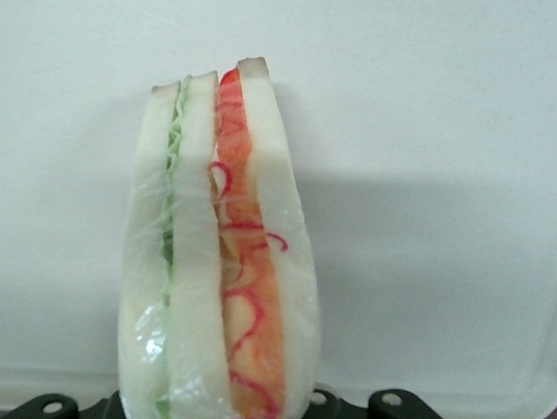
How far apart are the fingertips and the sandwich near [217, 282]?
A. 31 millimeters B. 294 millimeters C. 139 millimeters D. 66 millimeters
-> D. 66 millimeters
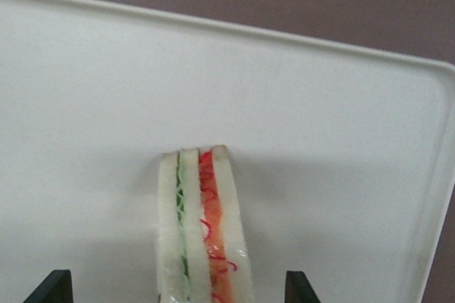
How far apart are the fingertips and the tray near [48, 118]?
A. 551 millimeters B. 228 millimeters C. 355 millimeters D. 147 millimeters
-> D. 147 millimeters
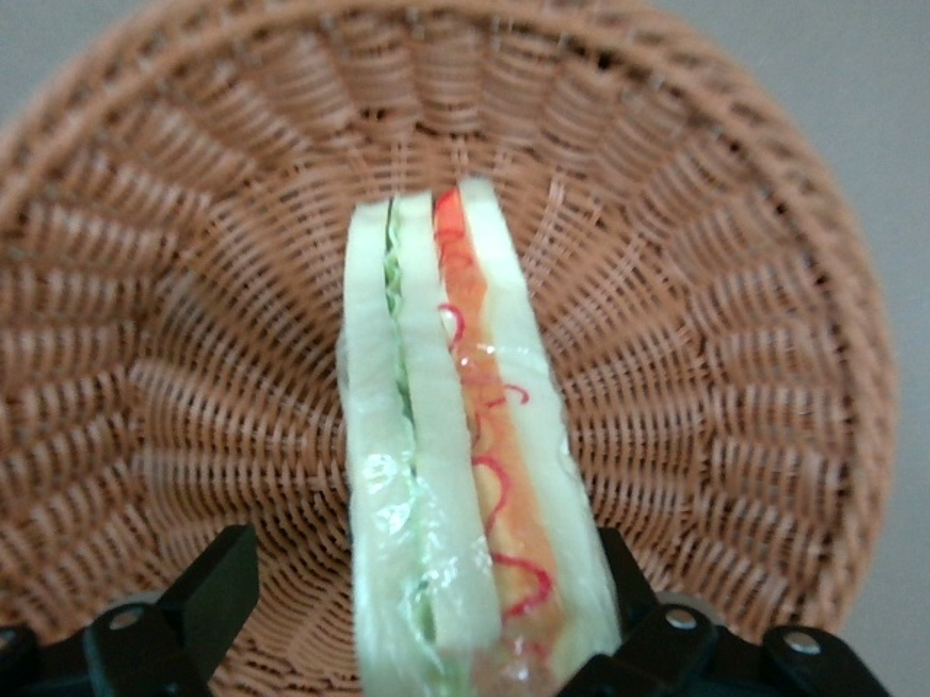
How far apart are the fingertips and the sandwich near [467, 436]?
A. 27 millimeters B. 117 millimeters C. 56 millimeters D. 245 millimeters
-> C. 56 millimeters
